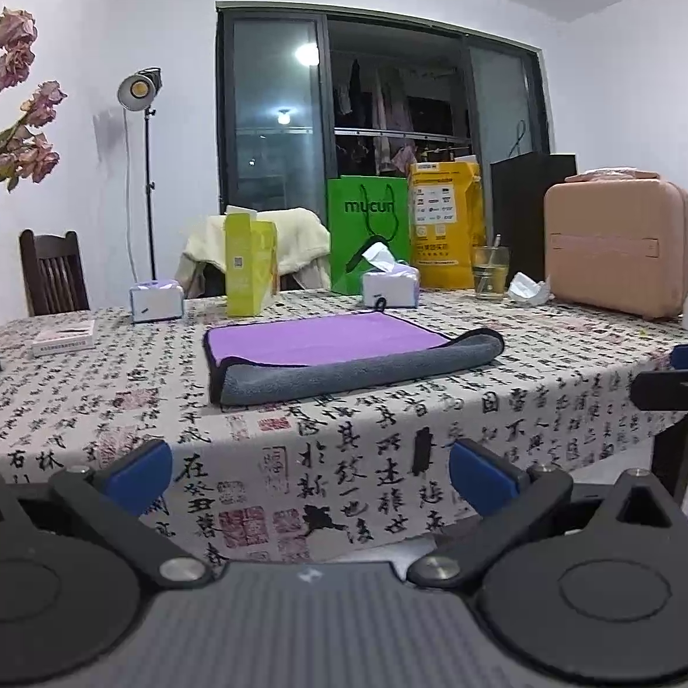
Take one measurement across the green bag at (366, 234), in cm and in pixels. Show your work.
True size ≈ 18.5 cm
Edge pixels: (330, 236), (409, 233)
Size in the image = √((409 − 330)² + (236 − 233)²) = 79 px
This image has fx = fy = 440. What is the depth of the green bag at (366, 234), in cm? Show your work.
Depth = focal length × true size / size in the image = 440 × 18.5 / 79 = 103.0 cm
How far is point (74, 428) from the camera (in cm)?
31.8
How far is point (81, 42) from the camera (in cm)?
137.0
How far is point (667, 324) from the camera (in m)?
0.549
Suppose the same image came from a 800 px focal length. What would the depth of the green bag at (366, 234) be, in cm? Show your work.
Depth = focal length × true size / size in the image = 800 × 18.5 / 79 = 187.3 cm
